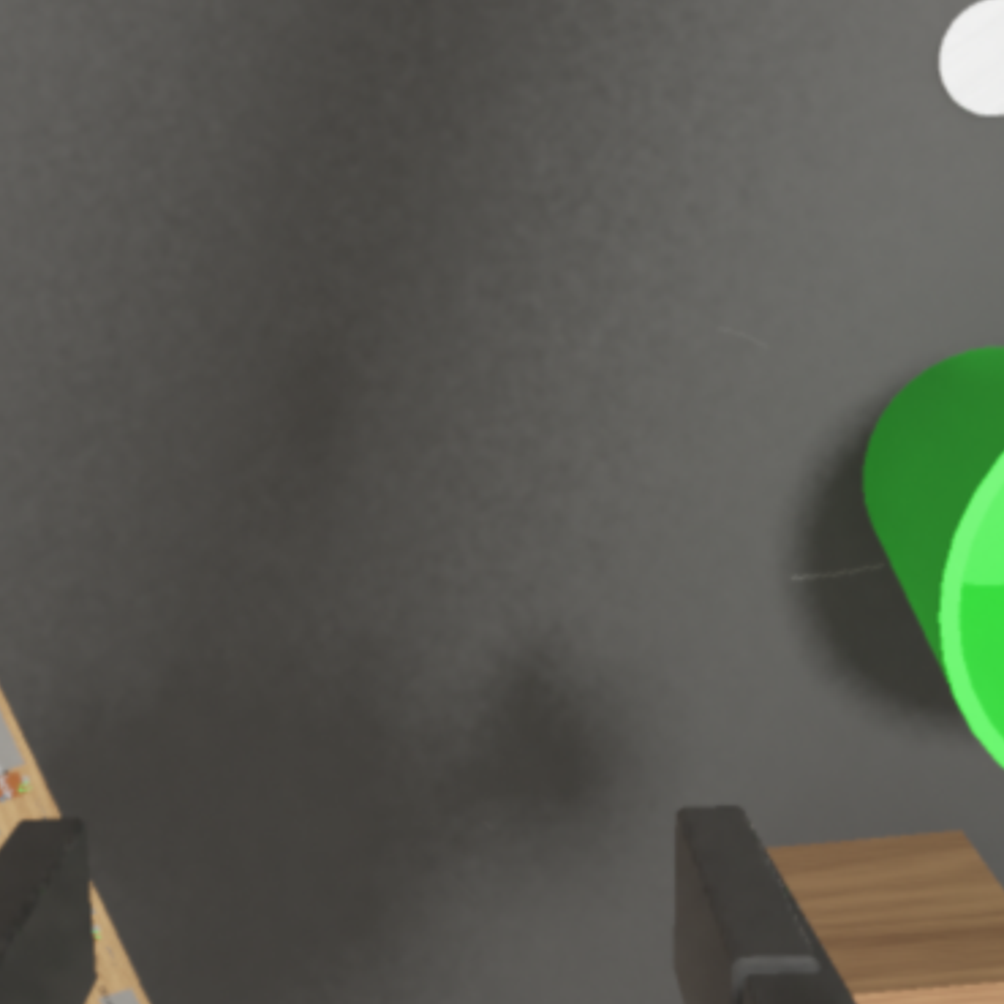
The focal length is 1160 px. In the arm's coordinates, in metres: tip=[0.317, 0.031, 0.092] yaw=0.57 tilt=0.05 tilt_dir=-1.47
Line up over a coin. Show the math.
Coin: pixel (994, 55)
Spot straight below the gripper: (430, 552)
Offset right in the picture ≈ 0.124 m
Offset up in the picture ≈ 0.112 m
Picture right, in the arm's axes = (cos(yaw), sin(yaw)) = (cos(0.57), sin(0.57)) = (0.842, 0.540)
Picture up, in the arm's axes = (-sin(yaw), cos(yaw)) = (-0.540, 0.842)
Move = offset right × picture right + offset up × picture up = 0.124 × (0.842, 0.540) + 0.112 × (-0.540, 0.842) = (0.044, 0.161) m
Goal = tip + move = (0.317, 0.031) + (0.044, 0.161) = (0.361, 0.192) m
Distance to move = √(0.044² + 0.161²) = 0.167 m
Lined up to begin with (within 0.02 m)? 0.167 ≥ 0.02, so no
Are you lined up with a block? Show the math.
Block: pixel (931, 942)
Spot straight below the gripper: (430, 552)
Offset right in the picture ≈ 0.109 m
Offset up in the picture ≈ -0.076 m
Picture right, in the arm's axes = (cos(yaw), sin(yaw)) = (cos(0.57), sin(0.57)) = (0.842, 0.540)
Picture up, in the arm's axes = (-sin(yaw), cos(yaw)) = (-0.540, 0.842)
Move = offset right × picture right + offset up × picture up = 0.109 × (0.842, 0.540) + (-0.076) × (-0.540, 0.842) = (0.133, -0.005) m
Goal = tip + move = (0.317, 0.031) + (0.133, -0.005) = (0.450, 0.026) m
Distance to move = √(0.133² + (-0.005)²) = 0.133 m
Lined up (within 0.02 m)? 0.133 ≥ 0.02, so no
